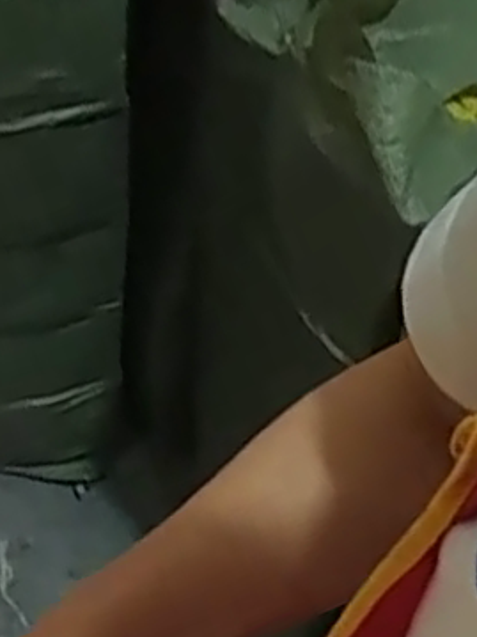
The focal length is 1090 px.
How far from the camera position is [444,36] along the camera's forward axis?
1.072 metres

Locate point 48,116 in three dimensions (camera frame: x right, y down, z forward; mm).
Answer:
(-219, -229, 1269)

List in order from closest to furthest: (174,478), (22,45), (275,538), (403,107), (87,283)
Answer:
(275,538), (403,107), (22,45), (87,283), (174,478)

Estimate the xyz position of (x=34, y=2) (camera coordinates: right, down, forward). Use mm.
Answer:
(-212, -323, 1159)

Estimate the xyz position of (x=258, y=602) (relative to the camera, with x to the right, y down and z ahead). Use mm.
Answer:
(7, 94, 355)

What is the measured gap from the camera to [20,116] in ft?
4.059

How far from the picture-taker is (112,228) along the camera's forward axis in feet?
4.716

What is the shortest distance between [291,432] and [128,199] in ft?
3.532

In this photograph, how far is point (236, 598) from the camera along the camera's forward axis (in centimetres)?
35.1

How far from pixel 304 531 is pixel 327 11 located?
0.643 m

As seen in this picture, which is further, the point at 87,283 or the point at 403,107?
the point at 87,283

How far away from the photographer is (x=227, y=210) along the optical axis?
4.862 ft

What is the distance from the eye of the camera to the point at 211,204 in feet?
4.825

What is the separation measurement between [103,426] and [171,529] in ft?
4.529

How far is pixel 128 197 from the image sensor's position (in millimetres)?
1417

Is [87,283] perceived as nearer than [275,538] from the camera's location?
No

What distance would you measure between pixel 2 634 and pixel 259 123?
774 millimetres

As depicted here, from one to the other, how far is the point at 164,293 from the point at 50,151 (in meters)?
0.334

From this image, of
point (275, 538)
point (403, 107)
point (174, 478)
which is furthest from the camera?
point (174, 478)

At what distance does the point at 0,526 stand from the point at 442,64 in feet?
3.249

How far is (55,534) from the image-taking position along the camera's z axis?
166.1cm

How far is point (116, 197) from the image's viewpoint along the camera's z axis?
1.407m
